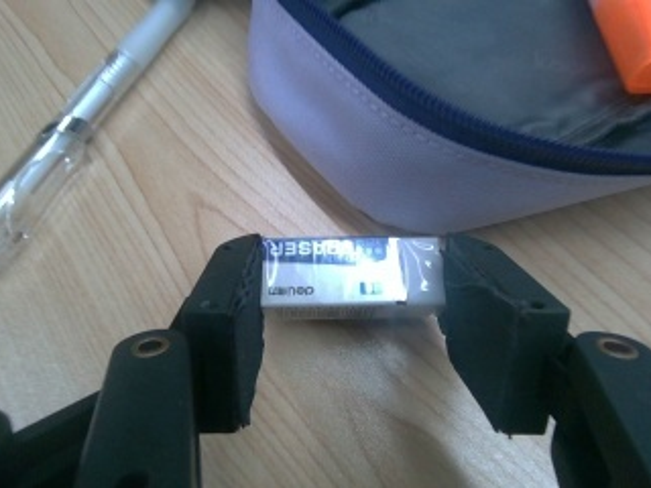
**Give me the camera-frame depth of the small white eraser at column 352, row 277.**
0.090 m

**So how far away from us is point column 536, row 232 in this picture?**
0.130 m

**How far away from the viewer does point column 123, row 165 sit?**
0.140 m

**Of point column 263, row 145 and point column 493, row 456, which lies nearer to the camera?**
point column 493, row 456

